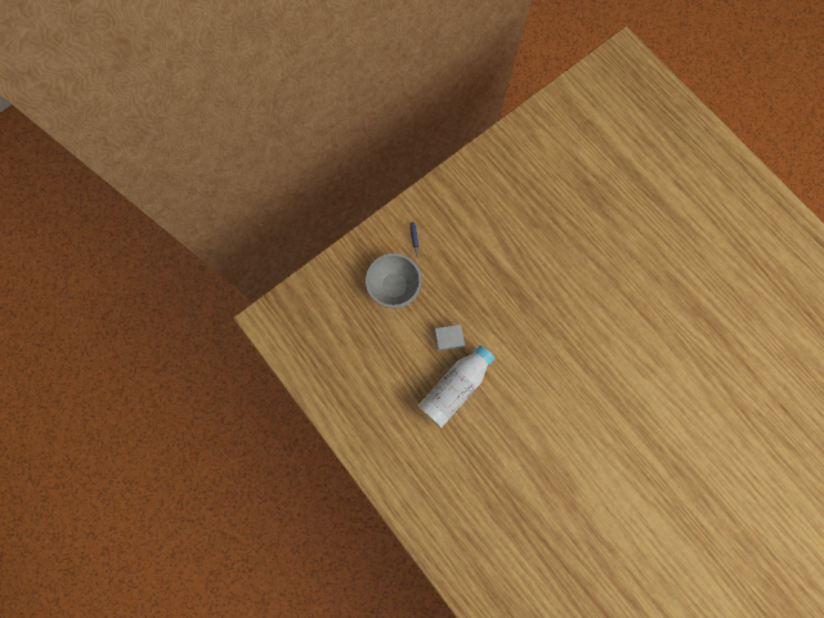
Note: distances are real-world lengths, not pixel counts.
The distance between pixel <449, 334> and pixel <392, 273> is 133 mm.
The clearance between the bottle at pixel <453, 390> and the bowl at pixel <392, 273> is 111 mm.
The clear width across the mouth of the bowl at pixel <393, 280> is 76 mm.
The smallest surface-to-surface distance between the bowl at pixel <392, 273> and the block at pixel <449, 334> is 52 mm.
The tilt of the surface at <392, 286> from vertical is 90°.
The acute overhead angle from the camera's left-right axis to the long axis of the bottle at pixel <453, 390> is 48°.
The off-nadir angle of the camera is 12°.
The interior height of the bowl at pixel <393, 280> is 30 mm.
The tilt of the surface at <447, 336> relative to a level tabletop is 0°.
